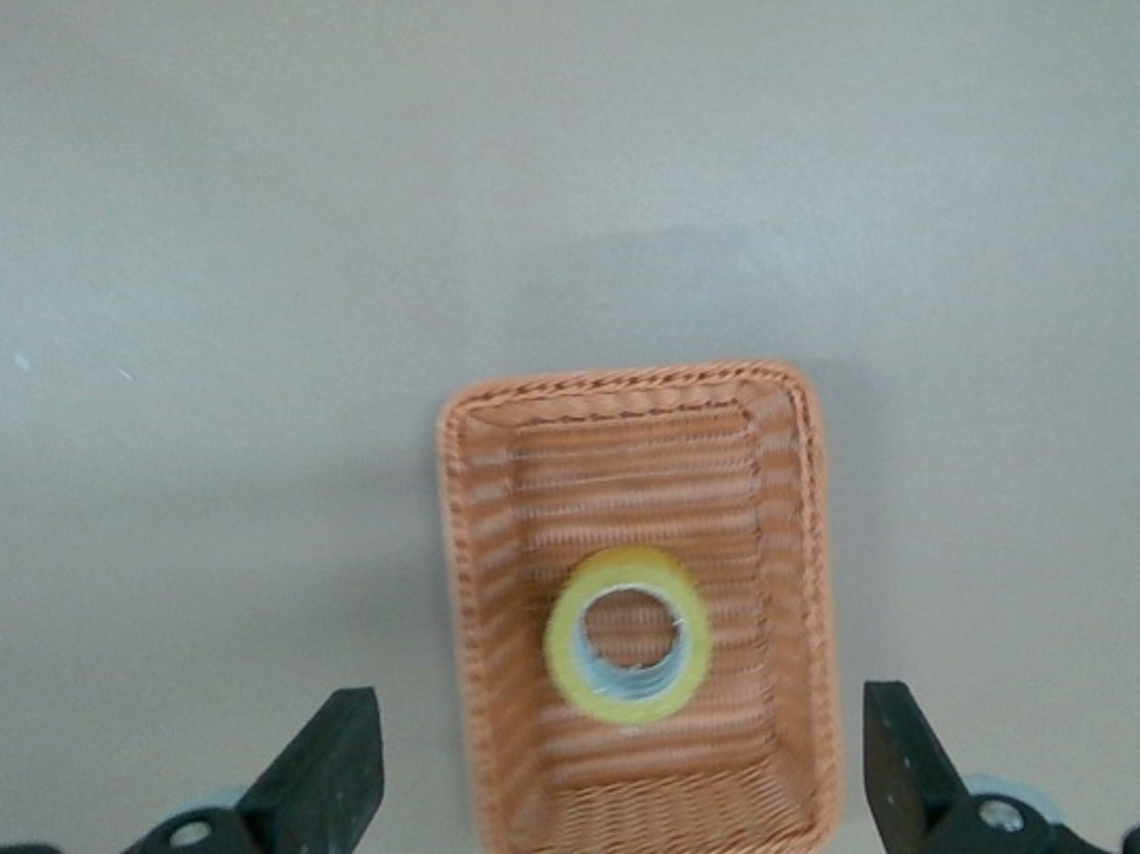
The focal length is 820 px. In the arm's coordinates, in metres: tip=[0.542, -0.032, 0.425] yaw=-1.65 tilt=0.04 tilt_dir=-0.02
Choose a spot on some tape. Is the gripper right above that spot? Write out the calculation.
Tape: at (609, 691)
Spot straight below the gripper: (658, 440)
Error right in the image ≈ -0.035 m
Error up in the image ≈ -0.172 m
Image right, in the arm's axes = (cos(yaw), sin(yaw)) = (cos(-1.65), sin(-1.65)) = (-0.079, -0.997)
Image up, in the arm's axes = (-sin(yaw), cos(yaw)) = (0.997, -0.079)
Move = error right * image right + error up * image up = -0.035 * (-0.079, -0.997) + (-0.172) * (0.997, -0.079) = (-0.169, 0.048) m
Goal = tip + move = (0.542, -0.032) + (-0.169, 0.048) = (0.373, 0.016) m
Length of the move = sqrt((-0.169)^2 + 0.048^2) = 0.176 m
Lined up (within 0.02 m)? 0.176 >= 0.02, so no
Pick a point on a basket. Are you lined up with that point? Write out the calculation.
Basket: at (693, 460)
Spot straight below the gripper: (658, 440)
Error right in the image ≈ 0.025 m
Error up in the image ≈ -0.014 m
Image right, in the arm's axes = (cos(yaw), sin(yaw)) = (cos(-1.65), sin(-1.65)) = (-0.079, -0.997)
Image up, in the arm's axes = (-sin(yaw), cos(yaw)) = (0.997, -0.079)
Move = error right * image right + error up * image up = 0.025 * (-0.079, -0.997) + (-0.014) * (0.997, -0.079) = (-0.016, -0.024) m
Goal = tip + move = (0.542, -0.032) + (-0.016, -0.024) = (0.526, -0.056) m
Length of the move = sqrt((-0.016)^2 + (-0.024)^2) = 0.029 m
Lined up (within 0.02 m)? 0.029 >= 0.02, so no
